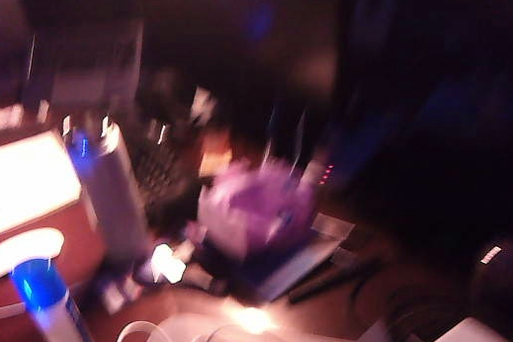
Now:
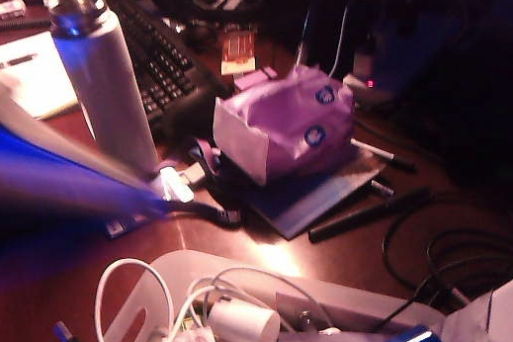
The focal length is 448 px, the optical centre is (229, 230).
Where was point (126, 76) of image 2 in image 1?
[125, 173]
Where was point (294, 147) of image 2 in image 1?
[268, 228]
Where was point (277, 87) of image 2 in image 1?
[251, 176]
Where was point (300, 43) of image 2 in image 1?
[269, 137]
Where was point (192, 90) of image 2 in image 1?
[178, 180]
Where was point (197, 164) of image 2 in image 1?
[187, 241]
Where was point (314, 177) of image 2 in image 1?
[288, 248]
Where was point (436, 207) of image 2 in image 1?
[391, 268]
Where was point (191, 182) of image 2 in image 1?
[183, 256]
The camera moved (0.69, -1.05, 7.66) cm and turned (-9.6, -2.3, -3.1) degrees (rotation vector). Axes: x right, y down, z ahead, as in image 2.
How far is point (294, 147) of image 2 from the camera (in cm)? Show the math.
In image 1: (268, 228)
Lens distortion: small
With the camera's turn undone = (268, 228) rotated by (9.6, 2.3, 3.1) degrees = (289, 155)
Shift in y = 155 - 147 = 8 px, too small to triangulate
Depth by eye ≈ 46.8 cm
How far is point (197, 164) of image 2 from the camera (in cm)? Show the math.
In image 1: (187, 241)
Lens distortion: small
With the camera's turn undone = (187, 241) rotated by (9.6, 2.3, 3.1) degrees = (206, 164)
Shift in x = 206 - 197 = 9 px, too small to triangulate
Depth by eye ≈ 53.9 cm
